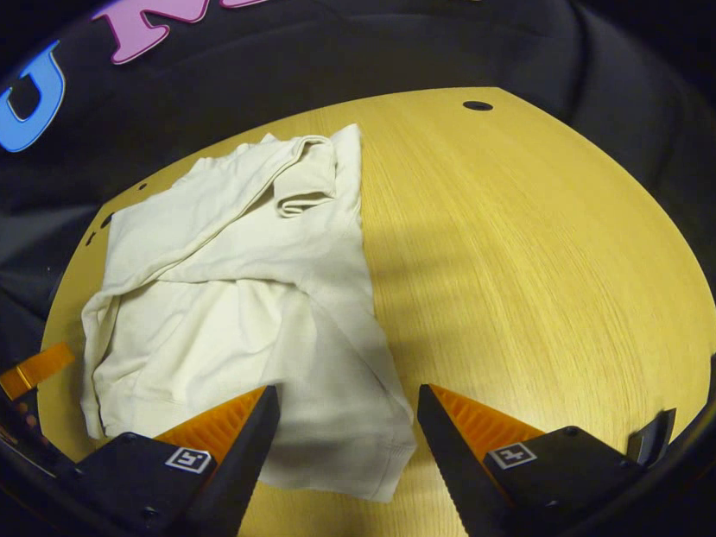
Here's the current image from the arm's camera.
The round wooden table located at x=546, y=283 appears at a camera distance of 18.3cm.
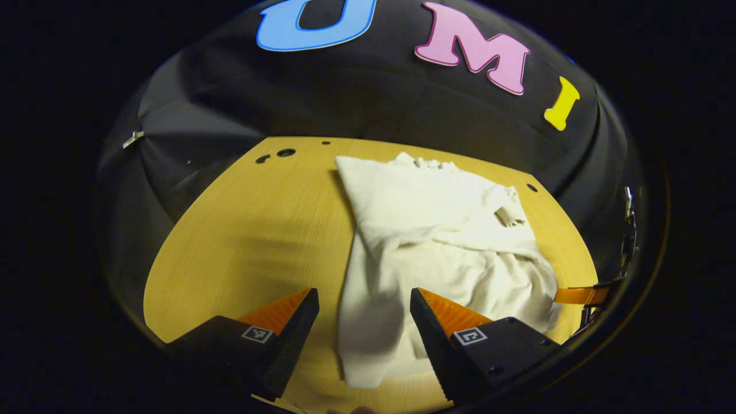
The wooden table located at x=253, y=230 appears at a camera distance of 25.1cm.
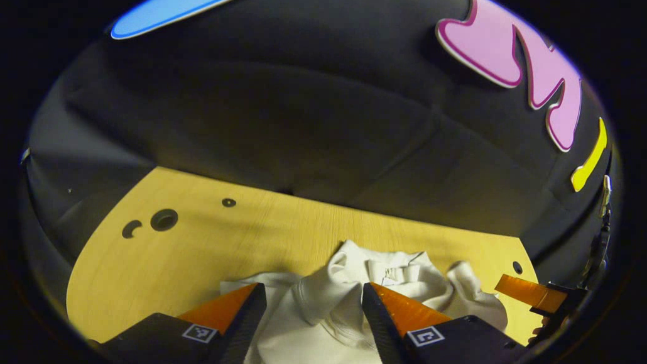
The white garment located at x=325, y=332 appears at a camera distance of 17.7cm.
